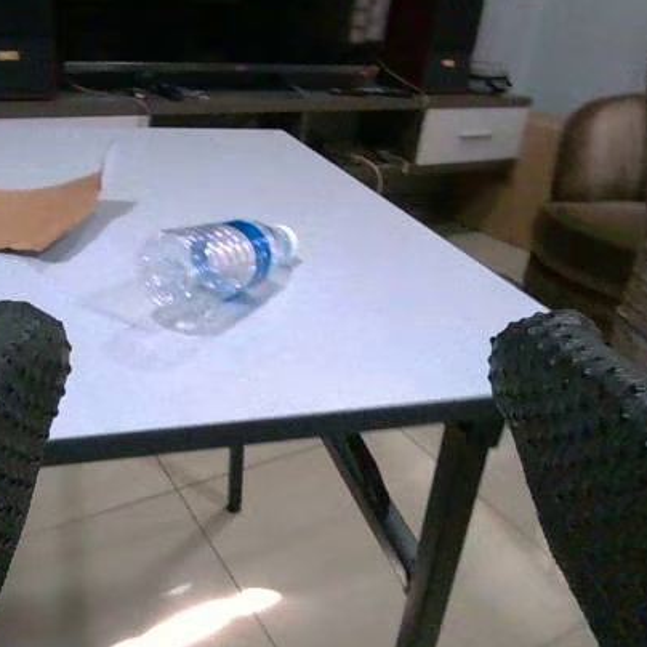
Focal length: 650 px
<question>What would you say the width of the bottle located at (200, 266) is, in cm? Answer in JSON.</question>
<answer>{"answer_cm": 5.3}</answer>
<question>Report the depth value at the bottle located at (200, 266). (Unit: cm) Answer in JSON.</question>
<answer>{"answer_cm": 43.9}</answer>
